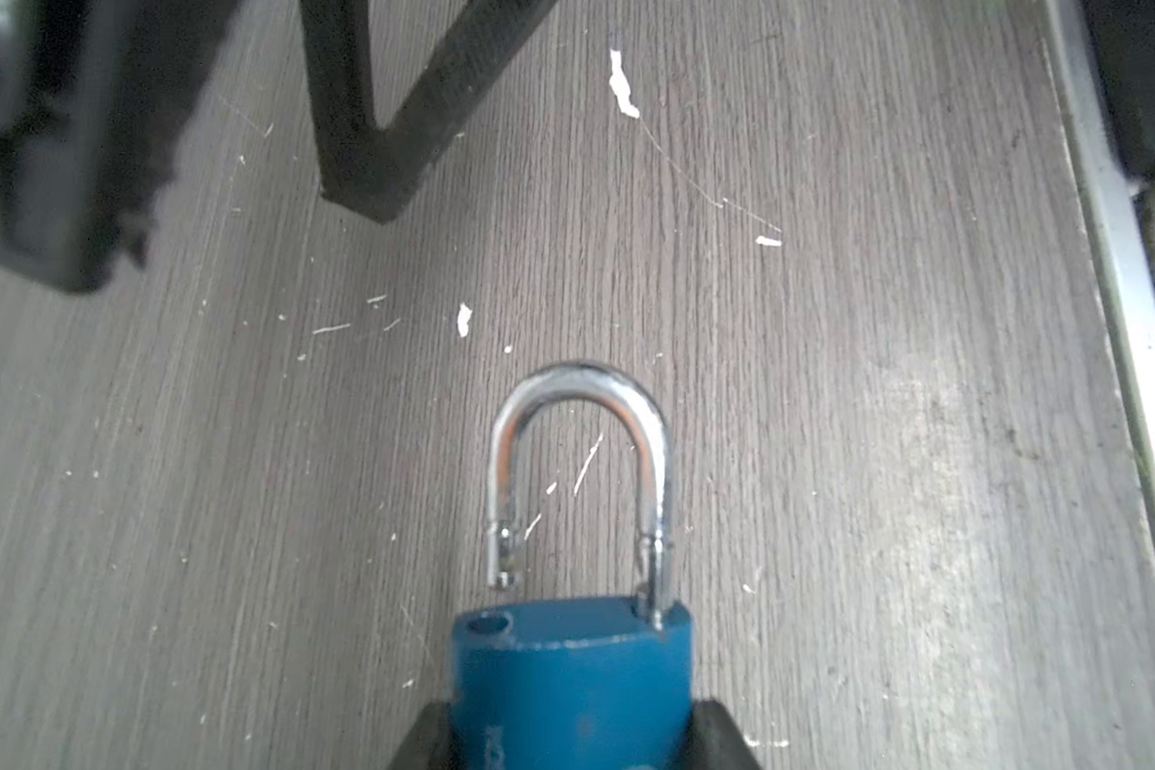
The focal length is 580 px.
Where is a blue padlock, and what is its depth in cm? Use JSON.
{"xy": [574, 675], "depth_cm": 8.3}
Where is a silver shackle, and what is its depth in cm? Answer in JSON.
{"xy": [643, 423], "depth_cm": 9.3}
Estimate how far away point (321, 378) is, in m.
0.229
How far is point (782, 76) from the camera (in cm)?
22.4
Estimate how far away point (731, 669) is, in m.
0.171
